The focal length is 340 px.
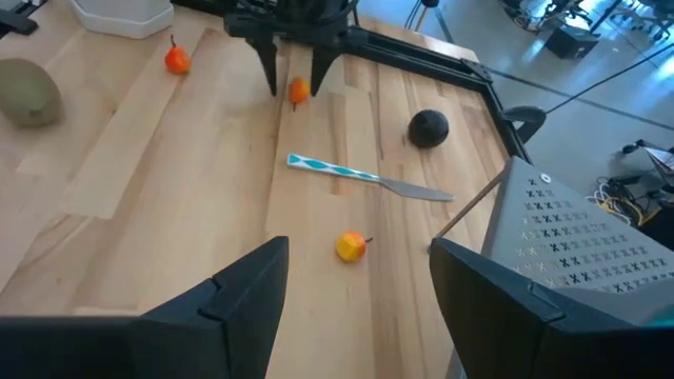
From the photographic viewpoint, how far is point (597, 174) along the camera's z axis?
2.416 meters

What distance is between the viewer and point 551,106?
2900 millimetres

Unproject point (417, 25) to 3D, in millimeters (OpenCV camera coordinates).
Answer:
(293, -585, 1198)

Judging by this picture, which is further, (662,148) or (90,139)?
(662,148)

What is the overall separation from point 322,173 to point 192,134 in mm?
160

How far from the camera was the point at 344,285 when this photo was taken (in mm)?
341

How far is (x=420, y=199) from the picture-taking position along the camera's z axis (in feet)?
1.472

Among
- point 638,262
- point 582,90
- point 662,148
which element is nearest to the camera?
point 638,262

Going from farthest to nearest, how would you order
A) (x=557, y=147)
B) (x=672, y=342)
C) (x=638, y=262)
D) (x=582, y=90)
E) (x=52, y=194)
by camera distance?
1. (x=582, y=90)
2. (x=557, y=147)
3. (x=52, y=194)
4. (x=638, y=262)
5. (x=672, y=342)

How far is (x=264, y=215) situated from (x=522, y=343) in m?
0.318

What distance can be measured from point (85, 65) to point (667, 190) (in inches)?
121.89

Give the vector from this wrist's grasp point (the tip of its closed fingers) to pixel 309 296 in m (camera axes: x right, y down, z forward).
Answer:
(-0.034, 0.081, 0.214)

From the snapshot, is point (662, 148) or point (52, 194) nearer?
point (52, 194)

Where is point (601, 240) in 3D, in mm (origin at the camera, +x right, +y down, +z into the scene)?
(206, 38, 260)

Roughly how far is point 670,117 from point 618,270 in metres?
4.696

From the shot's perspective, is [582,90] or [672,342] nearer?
[672,342]

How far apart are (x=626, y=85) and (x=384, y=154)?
4680mm

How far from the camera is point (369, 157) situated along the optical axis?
46.8 cm

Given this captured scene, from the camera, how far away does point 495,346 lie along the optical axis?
0.071 meters

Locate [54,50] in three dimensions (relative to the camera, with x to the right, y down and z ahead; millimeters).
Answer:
(-342, -173, 413)

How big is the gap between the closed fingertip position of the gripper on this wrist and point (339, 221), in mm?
278

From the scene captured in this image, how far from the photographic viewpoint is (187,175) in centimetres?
36.2

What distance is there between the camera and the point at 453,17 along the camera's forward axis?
3.537m

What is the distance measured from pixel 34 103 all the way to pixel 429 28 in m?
3.373

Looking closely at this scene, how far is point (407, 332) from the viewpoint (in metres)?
0.331

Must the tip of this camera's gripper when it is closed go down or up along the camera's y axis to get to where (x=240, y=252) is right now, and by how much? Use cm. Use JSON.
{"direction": "down", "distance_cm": 4.0}

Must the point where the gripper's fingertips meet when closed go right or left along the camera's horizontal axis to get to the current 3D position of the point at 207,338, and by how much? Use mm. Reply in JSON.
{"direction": "left", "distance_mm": 30}
